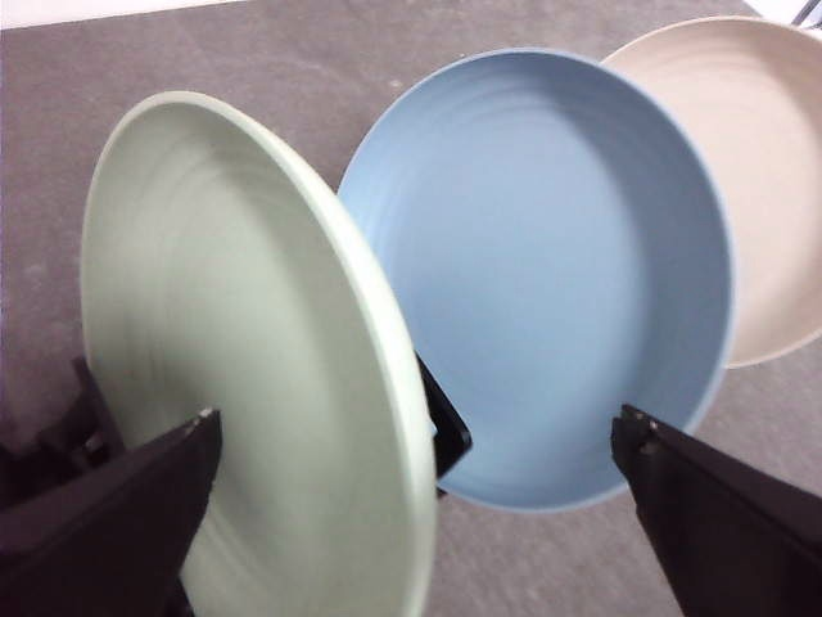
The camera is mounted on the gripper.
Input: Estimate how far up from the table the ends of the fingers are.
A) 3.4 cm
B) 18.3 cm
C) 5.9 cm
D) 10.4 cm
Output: B
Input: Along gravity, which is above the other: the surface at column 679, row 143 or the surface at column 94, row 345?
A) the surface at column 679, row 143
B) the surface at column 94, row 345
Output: A
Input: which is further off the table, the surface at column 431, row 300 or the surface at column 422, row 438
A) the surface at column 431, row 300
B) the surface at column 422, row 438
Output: B
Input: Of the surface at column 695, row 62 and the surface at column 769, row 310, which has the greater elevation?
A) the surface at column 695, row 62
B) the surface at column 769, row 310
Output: A
